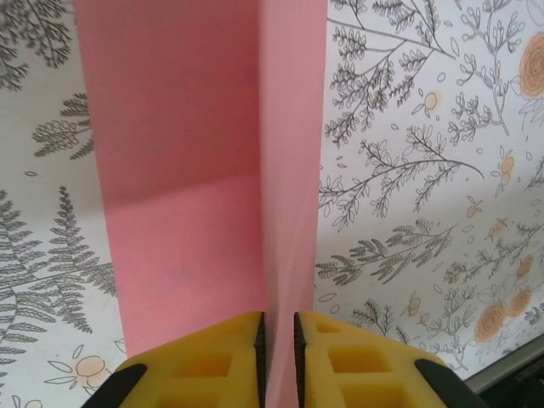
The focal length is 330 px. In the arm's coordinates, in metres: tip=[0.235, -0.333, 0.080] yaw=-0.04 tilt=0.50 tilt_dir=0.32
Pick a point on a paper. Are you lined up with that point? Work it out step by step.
Paper: at (429, 261)
Where the gripper would land: (214, 246)
Offset right in the picture ≈ 0.144 m
Offset up in the picture ≈ -0.040 m
Picture right, in the arm's axes = (cos(yaw), sin(yaw)) = (cos(-0.04), sin(-0.04)) = (0.999, -0.040)
Picture up, in the arm's axes = (-sin(yaw), cos(yaw)) = (0.040, 0.999)
Move = offset right × picture right + offset up × picture up = 0.144 × (0.999, -0.040) + (-0.040) × (0.040, 0.999) = (0.142, -0.046) m
Goal = tip + move = (0.235, -0.333) + (0.142, -0.046) = (0.377, -0.379) m
Length of the move = √(0.142² + (-0.046)²) = 0.149 m
Lined up (within 0.02 m)? 0.149 ≥ 0.02, so no
